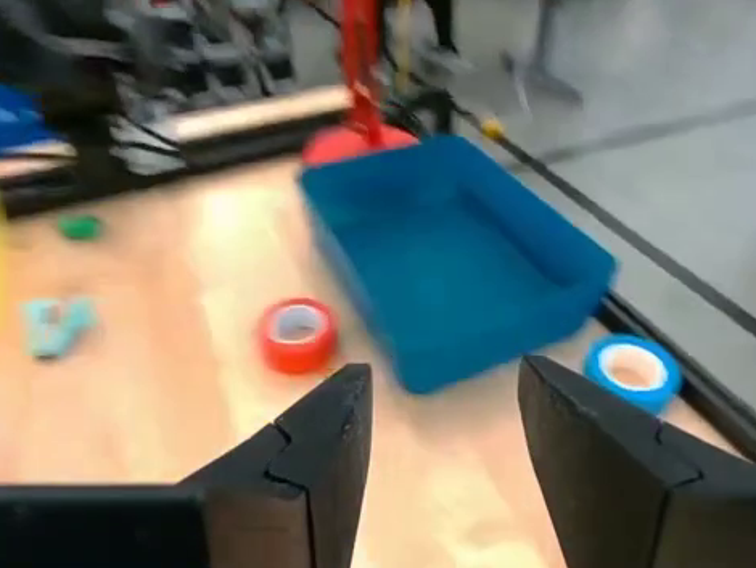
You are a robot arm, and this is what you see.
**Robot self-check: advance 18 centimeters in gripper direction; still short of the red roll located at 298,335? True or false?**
true

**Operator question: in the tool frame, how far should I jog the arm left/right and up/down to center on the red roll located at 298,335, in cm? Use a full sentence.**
The alignment correction needed for the red roll located at 298,335 in the end effector's frame is 8.9 centimeters to the left and 13.1 centimeters down.

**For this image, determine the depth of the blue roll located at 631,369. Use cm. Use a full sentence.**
The camera sees the blue roll located at 631,369 at a depth of 38.0 centimeters.

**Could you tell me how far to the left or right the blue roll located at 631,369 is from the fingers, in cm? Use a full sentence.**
Lining my fingers up with the blue roll located at 631,369 takes a sideways move of 16.2 centimeters to the right.

